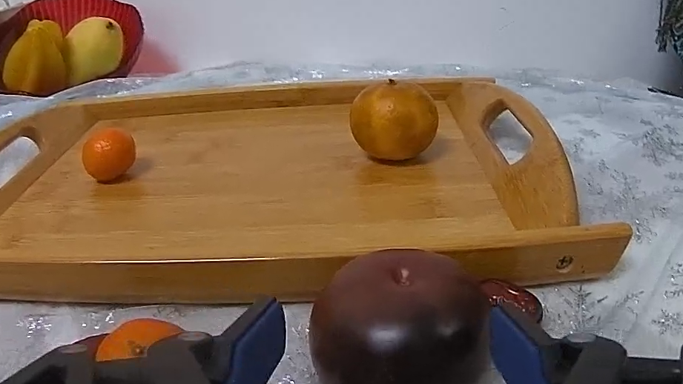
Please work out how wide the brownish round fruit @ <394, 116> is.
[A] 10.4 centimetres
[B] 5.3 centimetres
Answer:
B
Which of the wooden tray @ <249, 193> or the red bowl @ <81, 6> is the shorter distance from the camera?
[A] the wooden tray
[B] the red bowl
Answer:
A
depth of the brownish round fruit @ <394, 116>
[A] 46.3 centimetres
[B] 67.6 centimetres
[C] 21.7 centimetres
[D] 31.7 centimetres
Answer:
D
